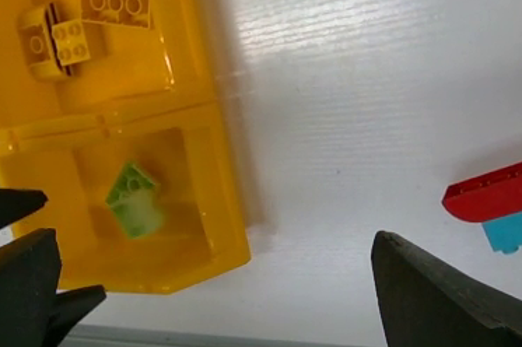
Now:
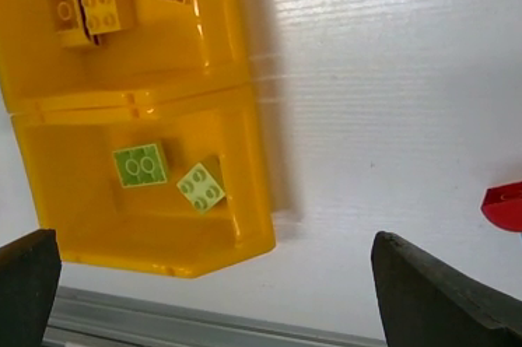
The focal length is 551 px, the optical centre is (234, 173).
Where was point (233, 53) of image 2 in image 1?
[197, 72]
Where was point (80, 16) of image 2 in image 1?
[51, 48]
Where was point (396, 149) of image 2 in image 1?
[359, 154]
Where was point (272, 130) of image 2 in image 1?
[241, 146]
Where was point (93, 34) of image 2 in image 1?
[64, 64]
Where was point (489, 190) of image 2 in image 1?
[449, 187]
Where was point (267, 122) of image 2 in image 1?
[236, 138]
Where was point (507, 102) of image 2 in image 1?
[458, 101]
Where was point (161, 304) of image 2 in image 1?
[144, 330]
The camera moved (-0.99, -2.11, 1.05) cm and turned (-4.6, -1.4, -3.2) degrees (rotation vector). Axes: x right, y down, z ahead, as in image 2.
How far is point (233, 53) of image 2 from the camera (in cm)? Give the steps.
In image 1: (197, 72)
Lens distortion: small
Corrected for the turn = (197, 72) rotated by (4.6, 1.4, 3.2) degrees = (217, 24)
Parallax in y = 24 - 53 = -29 px
Pixels from centre = 24 - 173 = -149 px
Depth = (focal length × move down - pixels from centre × move ahead) / parallax = (551 × (-2.11) - (-149) × 1.05) / (-29) = (-1162.61 - (-156.45)) / (-29) = -1006.16 / (-29) = 34.7 cm
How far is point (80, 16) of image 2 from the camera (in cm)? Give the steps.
In image 1: (51, 48)
Lens distortion: small
Corrected for the turn = (51, 48) rotated by (4.6, 1.4, 3.2) degrees = (70, -8)
Parallax in y = -8 - 16 = -24 px
Pixels from centre = -8 - 173 = -181 px
Depth = (focal length × move down - pixels from centre × move ahead) / parallax = (551 × (-2.11) - (-181) × 1.05) / (-24) = (-1162.61 - (-190.05)) / (-24) = -972.56 / (-24) = 40.5 cm
